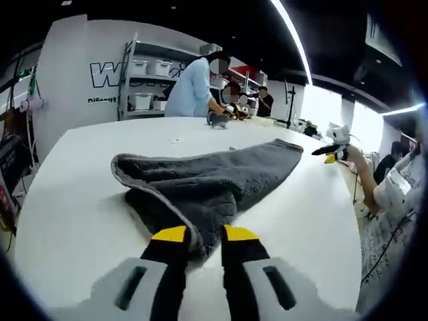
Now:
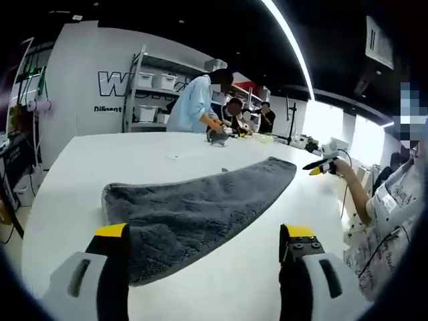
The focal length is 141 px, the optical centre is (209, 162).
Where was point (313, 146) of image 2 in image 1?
[312, 130]
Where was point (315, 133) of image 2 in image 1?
[313, 118]
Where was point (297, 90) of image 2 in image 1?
[295, 75]
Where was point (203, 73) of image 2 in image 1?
[199, 57]
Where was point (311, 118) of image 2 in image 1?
[310, 103]
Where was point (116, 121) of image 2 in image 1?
[110, 111]
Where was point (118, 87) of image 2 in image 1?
[111, 78]
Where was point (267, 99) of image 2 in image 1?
[264, 84]
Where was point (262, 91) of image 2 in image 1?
[259, 76]
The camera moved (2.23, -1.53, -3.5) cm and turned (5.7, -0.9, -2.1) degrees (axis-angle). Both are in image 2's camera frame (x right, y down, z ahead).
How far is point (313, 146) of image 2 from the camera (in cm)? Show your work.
Match in image 1: (312, 130)
Lens distortion: too large to triangulate
Depth ≈ 285.5 cm
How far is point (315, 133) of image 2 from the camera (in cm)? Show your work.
Match in image 1: (313, 118)
Lens distortion: too large to triangulate
Depth ≈ 432.6 cm
